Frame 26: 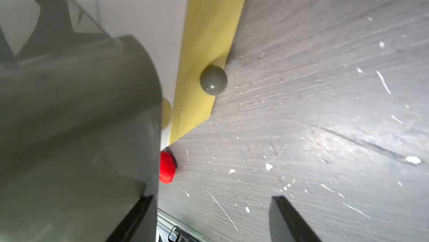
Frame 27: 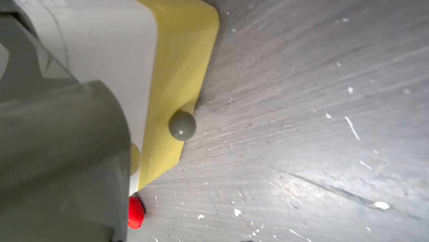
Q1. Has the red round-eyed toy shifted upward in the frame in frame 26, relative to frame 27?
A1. yes

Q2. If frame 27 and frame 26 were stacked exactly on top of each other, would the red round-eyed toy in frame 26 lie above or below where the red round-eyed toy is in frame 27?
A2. above

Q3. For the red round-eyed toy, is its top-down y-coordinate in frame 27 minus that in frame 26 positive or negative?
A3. positive

